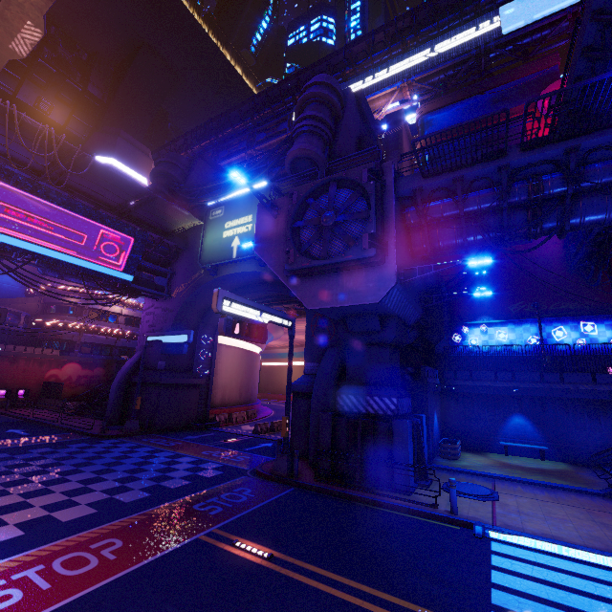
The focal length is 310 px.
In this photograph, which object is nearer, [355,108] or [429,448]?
[429,448]

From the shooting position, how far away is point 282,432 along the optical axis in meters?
14.0

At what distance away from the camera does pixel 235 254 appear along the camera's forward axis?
75.7 feet

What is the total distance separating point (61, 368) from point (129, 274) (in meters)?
24.6

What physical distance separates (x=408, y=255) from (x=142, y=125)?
8077cm

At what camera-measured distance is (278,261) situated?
14938mm

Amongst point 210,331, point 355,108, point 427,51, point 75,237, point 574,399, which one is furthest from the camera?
point 427,51

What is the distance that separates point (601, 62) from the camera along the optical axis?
13.0 metres

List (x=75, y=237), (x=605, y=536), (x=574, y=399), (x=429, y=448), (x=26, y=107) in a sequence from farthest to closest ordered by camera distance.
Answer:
(x=26, y=107) > (x=75, y=237) > (x=574, y=399) > (x=429, y=448) > (x=605, y=536)

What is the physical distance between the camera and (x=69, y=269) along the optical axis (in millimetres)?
21156

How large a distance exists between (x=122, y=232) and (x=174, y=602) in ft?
74.8

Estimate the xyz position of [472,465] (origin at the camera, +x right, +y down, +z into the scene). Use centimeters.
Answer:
(899, 858, 1648)

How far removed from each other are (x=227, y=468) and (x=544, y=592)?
12.4 meters

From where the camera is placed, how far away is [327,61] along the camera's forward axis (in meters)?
41.5

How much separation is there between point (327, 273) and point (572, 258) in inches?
919

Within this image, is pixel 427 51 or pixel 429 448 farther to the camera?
pixel 427 51

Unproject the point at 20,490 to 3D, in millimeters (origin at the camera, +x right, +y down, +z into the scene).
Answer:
(-10356, 6678, 11102)

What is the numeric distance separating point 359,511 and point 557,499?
8.20m

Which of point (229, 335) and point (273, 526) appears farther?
point (229, 335)

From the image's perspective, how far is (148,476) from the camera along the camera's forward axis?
13.2 m

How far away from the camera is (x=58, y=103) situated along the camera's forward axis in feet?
203

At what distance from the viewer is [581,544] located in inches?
334

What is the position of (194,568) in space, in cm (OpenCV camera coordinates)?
(-254, 599, 699)
